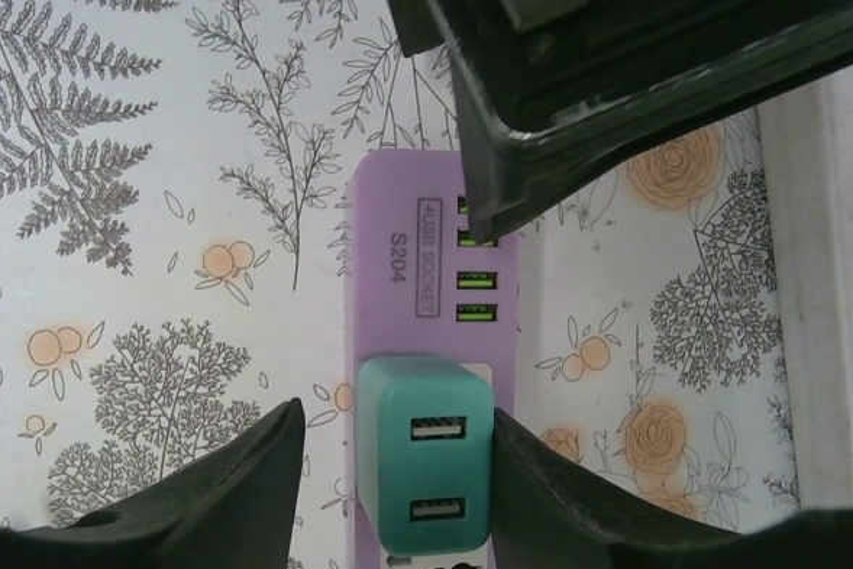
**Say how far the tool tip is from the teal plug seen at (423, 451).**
My estimate: 2.9 cm.

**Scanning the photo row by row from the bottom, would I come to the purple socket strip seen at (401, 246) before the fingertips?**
No.

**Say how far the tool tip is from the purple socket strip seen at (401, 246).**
My estimate: 4.9 cm.

